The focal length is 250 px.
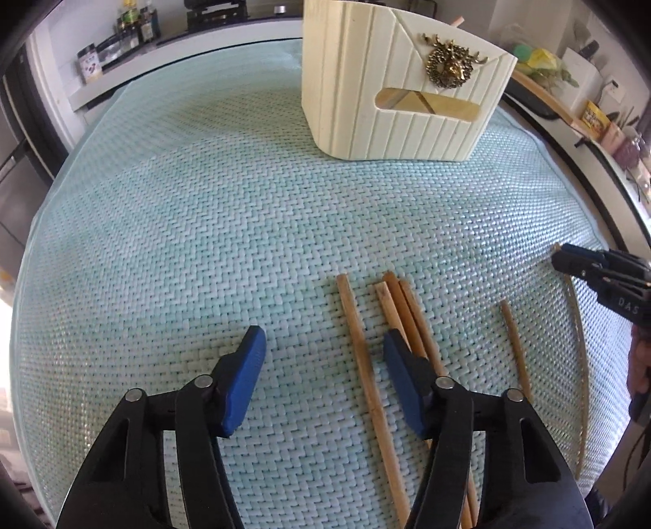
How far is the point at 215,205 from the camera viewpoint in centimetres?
15.8

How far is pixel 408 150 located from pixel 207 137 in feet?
0.59

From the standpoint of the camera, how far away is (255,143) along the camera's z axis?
0.621 ft

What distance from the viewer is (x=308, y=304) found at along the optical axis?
0.428 ft

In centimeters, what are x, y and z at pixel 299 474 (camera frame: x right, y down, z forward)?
(-1.2, 9.8, 9.0)

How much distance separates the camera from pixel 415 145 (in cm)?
17.5

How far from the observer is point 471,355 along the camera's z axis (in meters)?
0.12

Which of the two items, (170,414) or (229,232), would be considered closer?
(170,414)

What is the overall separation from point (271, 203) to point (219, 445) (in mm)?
147

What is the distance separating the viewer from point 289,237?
148 millimetres

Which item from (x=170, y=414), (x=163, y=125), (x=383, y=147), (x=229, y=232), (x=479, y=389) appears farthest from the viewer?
(x=163, y=125)

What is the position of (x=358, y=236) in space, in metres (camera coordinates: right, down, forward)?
(0.021, -0.020, 0.152)

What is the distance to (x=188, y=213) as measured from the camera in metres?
0.15

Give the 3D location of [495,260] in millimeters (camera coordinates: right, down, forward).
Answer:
(125, -7, 152)

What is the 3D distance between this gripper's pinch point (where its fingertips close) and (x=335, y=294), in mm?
23

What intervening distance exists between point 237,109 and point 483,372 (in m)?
0.31

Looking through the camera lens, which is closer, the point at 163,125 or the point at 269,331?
the point at 269,331

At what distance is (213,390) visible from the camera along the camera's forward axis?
7.1cm

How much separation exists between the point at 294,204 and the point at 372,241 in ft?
0.18

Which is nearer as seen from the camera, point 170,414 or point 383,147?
point 170,414

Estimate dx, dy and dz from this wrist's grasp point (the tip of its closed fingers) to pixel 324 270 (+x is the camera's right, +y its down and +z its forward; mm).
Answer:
(1, -34, 9)

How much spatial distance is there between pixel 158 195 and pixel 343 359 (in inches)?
7.06

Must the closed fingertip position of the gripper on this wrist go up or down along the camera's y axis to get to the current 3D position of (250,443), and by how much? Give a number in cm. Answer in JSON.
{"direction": "down", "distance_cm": 4.9}

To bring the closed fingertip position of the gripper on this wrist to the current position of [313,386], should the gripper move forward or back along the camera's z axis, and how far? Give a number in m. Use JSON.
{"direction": "back", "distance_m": 0.019}

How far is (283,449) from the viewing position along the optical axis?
0.10 m

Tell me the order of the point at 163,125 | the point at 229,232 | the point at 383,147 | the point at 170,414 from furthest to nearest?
the point at 163,125
the point at 383,147
the point at 229,232
the point at 170,414

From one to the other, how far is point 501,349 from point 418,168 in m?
0.15
